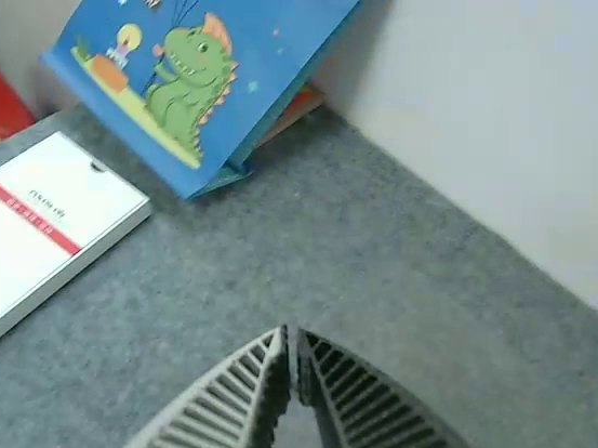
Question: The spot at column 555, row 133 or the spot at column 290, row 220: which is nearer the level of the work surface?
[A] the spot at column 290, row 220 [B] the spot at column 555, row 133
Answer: [A]

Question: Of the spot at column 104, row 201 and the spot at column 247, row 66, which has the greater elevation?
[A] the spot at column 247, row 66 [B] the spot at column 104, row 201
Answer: [A]

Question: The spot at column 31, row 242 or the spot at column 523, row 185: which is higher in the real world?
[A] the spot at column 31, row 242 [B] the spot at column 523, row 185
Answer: [B]

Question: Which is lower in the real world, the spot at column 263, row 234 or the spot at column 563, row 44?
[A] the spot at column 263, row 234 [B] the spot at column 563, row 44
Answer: [A]

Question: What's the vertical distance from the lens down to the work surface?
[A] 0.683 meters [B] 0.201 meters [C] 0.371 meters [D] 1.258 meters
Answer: [C]

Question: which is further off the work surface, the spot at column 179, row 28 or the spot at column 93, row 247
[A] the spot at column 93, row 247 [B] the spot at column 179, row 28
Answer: [B]

